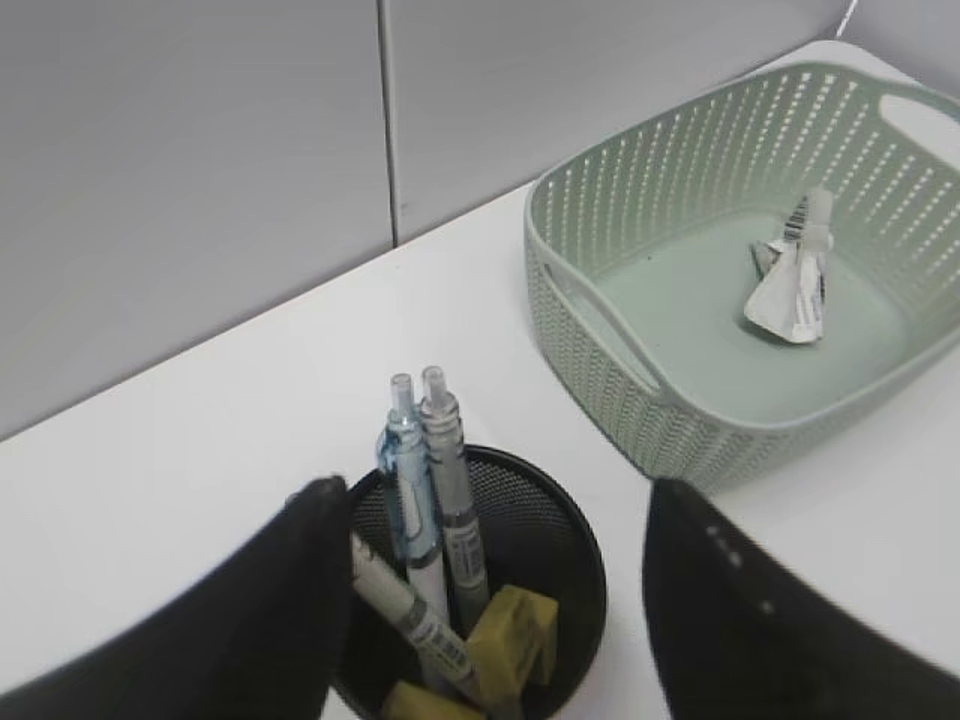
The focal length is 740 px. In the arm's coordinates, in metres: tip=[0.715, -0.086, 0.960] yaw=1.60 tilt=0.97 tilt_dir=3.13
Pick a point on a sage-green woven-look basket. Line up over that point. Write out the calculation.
Sage-green woven-look basket: at (645, 225)
Going straight down, the gripper lands at: (468, 684)
Gap right in the picture ≈ 0.091 m
Gap up in the picture ≈ 0.228 m
Picture right, in the arm's axes = (cos(yaw), sin(yaw)) = (cos(1.60), sin(1.60)) = (-0.029, 1.000)
Picture up, in the arm's axes = (-sin(yaw), cos(yaw)) = (-1.000, -0.029)
Move = gap right × picture right + gap up × picture up = 0.091 × (-0.029, 1.000) + 0.228 × (-1.000, -0.029) = (-0.231, 0.084) m
Target = tip + move = (0.715, -0.086) + (-0.231, 0.084) = (0.484, -0.002) m
Distance to move = √((-0.231)² + 0.084²) = 0.246 m
Lined up to begin with (within 0.02 m)? 0.246 ≥ 0.02, so no
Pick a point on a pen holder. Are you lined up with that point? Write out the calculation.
Pen holder: at (542, 548)
Going straight down, the gripper lands at: (468, 684)
Gap right in the picture ≈ 0.021 m
Gap up in the picture ≈ 0.035 m
Picture right, in the arm's axes = (cos(yaw), sin(yaw)) = (cos(1.60), sin(1.60)) = (-0.029, 1.000)
Picture up, in the arm's axes = (-sin(yaw), cos(yaw)) = (-1.000, -0.029)
Move = gap right × picture right + gap up × picture up = 0.021 × (-0.029, 1.000) + 0.035 × (-1.000, -0.029) = (-0.036, 0.020) m
Target = tip + move = (0.715, -0.086) + (-0.036, 0.020) = (0.679, -0.066) m
Distance to move = √((-0.036)² + 0.020²) = 0.041 m
Lined up (within 0.02 m)? 0.041 ≥ 0.02, so no
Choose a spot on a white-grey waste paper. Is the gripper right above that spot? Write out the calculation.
White-grey waste paper: at (785, 303)
Going straight down, the gripper lands at: (468, 684)
Gap right in the picture ≈ 0.154 m
Gap up in the picture ≈ 0.181 m
Picture right, in the arm's axes = (cos(yaw), sin(yaw)) = (cos(1.60), sin(1.60)) = (-0.029, 1.000)
Picture up, in the arm's axes = (-sin(yaw), cos(yaw)) = (-1.000, -0.029)
Move = gap right × picture right + gap up × picture up = 0.154 × (-0.029, 1.000) + 0.181 × (-1.000, -0.029) = (-0.185, 0.149) m
Target = tip + move = (0.715, -0.086) + (-0.185, 0.149) = (0.530, 0.063) m
Distance to move = √((-0.185)² + 0.149²) = 0.238 m
Lined up (within 0.02 m)? 0.238 ≥ 0.02, so no
